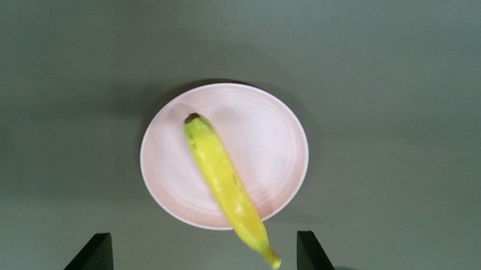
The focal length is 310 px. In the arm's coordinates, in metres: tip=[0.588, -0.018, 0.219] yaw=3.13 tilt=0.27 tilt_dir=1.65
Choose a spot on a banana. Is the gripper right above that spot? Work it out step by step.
Banana: at (223, 181)
Spot straight below the gripper: (209, 107)
Error right in the picture: about 0.015 m
Error up in the picture: about -0.080 m
Picture right, in the arm's axes = (cos(yaw), sin(yaw)) = (cos(3.13), sin(3.13)) = (-1.000, 0.012)
Picture up, in the arm's axes = (-sin(yaw), cos(yaw)) = (-0.012, -1.000)
Move = error right * picture right + error up * picture up = 0.015 * (-1.000, 0.012) + (-0.080) * (-0.012, -1.000) = (-0.014, 0.080) m
New position = tip + move = (0.588, -0.018) + (-0.014, 0.080) = (0.574, 0.062) m
Length of the move = sqrt((-0.014)^2 + 0.080^2) = 0.081 m
Lined up (within 0.02 m)? 0.081 >= 0.02, so no
